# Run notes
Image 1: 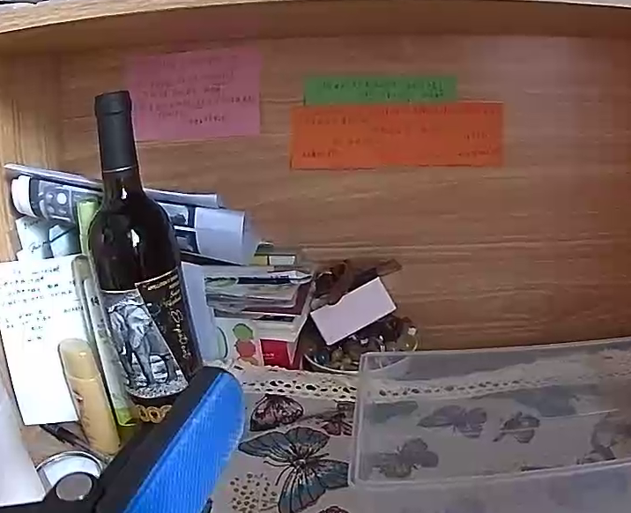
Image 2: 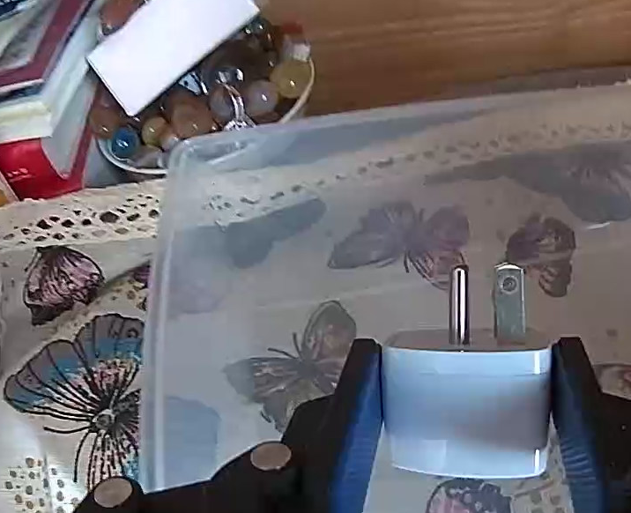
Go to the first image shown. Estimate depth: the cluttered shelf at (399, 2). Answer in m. Approximately 0.286 metres.
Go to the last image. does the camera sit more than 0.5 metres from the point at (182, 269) No.
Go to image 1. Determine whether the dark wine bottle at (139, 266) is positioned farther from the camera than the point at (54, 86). No.
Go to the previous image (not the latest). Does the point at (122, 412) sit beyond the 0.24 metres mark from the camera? Yes.
